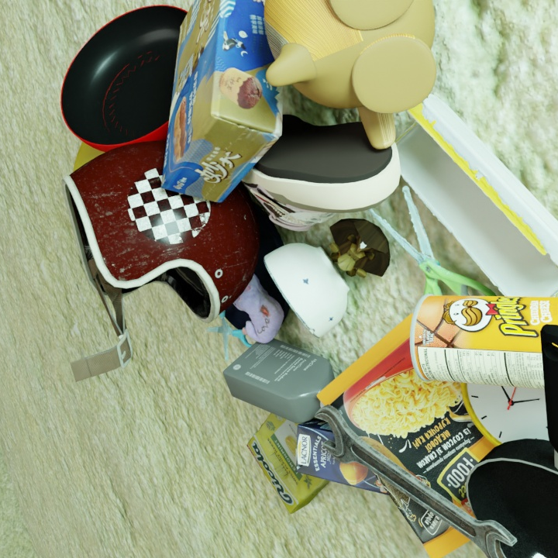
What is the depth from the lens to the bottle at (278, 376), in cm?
88.5
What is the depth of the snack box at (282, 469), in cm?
96.5
